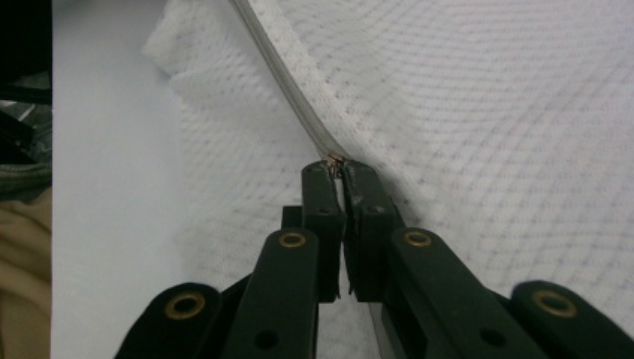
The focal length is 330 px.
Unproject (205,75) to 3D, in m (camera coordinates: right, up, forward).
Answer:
(-0.058, 0.055, 0.171)

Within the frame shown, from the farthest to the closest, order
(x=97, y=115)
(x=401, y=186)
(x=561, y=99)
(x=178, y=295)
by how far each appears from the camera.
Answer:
(x=97, y=115), (x=561, y=99), (x=401, y=186), (x=178, y=295)

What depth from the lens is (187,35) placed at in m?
0.18

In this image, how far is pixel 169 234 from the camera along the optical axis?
153 millimetres

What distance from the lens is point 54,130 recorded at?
0.20m

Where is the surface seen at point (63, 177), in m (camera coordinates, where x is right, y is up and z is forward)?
(-0.145, 0.001, 0.185)

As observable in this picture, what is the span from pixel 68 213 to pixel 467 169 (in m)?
0.20

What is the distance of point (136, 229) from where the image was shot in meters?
0.16

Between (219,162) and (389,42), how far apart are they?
0.354 feet

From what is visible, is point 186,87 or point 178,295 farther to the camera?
point 186,87

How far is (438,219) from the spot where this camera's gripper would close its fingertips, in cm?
3.2

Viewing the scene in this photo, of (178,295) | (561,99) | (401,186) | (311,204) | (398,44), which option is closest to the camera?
(178,295)

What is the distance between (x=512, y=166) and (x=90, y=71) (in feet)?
0.85

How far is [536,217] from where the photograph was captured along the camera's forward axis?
118mm

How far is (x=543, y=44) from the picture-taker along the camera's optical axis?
0.493 ft

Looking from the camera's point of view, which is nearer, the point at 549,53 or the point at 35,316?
the point at 549,53

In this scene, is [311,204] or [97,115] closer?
[311,204]

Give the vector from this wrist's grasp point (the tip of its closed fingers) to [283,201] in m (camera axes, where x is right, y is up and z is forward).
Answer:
(-0.022, -0.002, 0.020)

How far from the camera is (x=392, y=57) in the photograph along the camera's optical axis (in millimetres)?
165

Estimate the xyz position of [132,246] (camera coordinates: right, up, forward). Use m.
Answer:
(-0.088, -0.032, 0.154)

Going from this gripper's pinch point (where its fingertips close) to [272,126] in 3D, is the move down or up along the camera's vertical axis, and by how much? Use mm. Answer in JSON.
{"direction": "up", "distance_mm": 30}

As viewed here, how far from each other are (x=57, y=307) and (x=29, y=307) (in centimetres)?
8.9

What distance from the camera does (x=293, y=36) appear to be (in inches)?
4.29

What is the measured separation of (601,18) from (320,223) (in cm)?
17.1

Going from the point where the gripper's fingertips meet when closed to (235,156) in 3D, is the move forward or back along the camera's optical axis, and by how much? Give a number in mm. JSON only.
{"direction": "forward", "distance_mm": 46}

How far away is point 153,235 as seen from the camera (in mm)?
154

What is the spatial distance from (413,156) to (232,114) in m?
0.09
